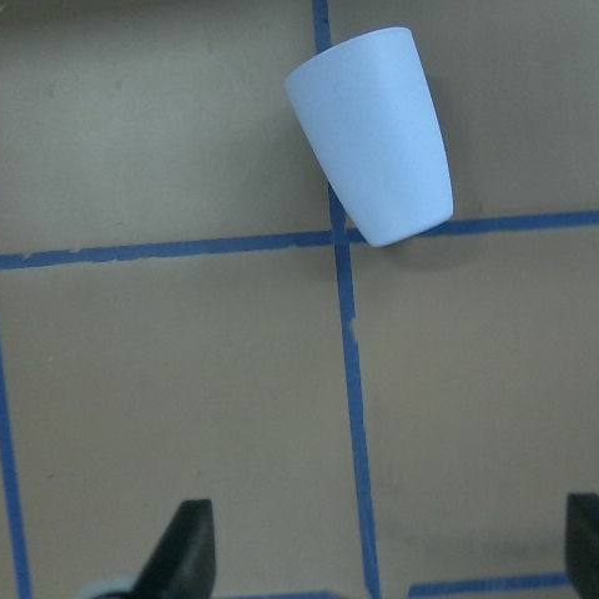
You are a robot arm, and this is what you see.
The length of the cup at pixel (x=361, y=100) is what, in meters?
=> About 0.109 meters
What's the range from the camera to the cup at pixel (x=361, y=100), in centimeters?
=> About 30.8 centimeters
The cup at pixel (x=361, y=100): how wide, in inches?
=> About 2.8 inches
